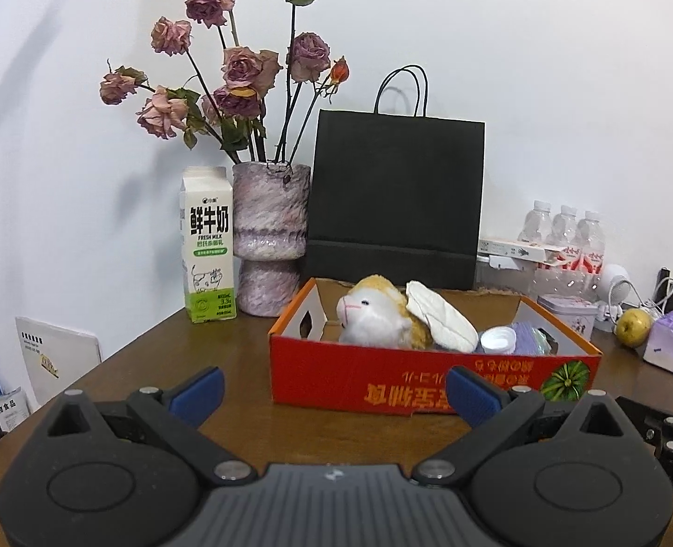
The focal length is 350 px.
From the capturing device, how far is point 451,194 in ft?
1.57

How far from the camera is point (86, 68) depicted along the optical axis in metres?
0.59

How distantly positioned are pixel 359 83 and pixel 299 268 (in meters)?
0.35

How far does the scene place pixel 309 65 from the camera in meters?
0.40

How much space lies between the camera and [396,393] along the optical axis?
0.957 ft

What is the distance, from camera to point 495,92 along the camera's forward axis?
0.54 metres

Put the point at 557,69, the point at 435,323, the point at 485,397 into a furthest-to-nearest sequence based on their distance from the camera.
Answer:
the point at 557,69 → the point at 435,323 → the point at 485,397

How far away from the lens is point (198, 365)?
37.1cm

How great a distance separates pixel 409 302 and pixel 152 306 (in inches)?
23.28

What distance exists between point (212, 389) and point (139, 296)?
2.262 feet

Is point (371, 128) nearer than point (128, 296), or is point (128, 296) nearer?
point (371, 128)

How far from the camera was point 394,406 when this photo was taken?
29.6 centimetres

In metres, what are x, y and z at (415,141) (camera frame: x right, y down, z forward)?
(0.115, -0.193, 0.475)

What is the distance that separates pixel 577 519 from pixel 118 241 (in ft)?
2.73

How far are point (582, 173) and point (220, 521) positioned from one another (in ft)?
2.48

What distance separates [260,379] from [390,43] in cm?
60.2

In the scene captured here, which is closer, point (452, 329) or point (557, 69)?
point (452, 329)

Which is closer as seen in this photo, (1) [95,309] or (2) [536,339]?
(2) [536,339]

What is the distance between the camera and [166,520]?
0.04 m

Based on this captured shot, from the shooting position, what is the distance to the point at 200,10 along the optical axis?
1.043 feet

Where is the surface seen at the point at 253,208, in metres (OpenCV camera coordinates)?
(-0.122, -0.097, 0.496)

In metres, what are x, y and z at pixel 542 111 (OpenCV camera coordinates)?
(0.399, -0.317, 0.533)

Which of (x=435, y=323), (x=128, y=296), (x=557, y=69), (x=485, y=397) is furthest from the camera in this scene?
(x=128, y=296)
